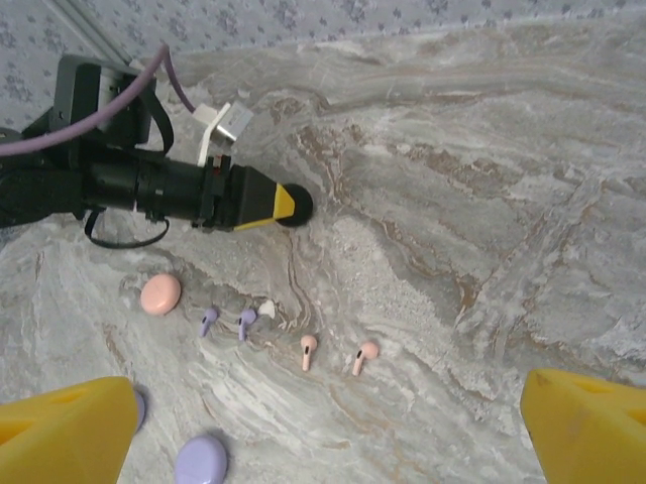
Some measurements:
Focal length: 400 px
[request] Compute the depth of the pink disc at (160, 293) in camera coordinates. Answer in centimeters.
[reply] Roughly 44.9cm.
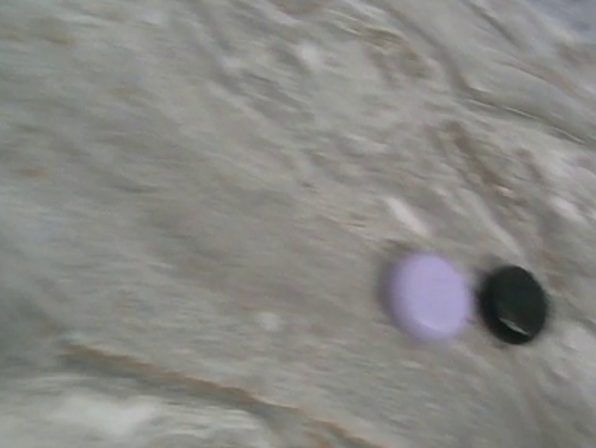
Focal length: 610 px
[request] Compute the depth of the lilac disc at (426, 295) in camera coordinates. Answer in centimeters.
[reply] Roughly 31.2cm.
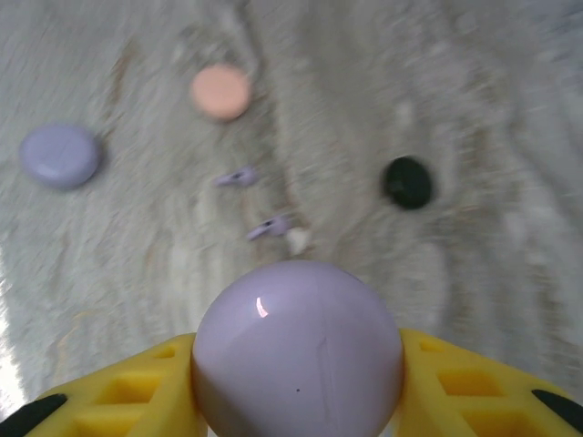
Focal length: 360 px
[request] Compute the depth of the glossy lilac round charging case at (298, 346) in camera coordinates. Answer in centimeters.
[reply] Roughly 7.2cm.
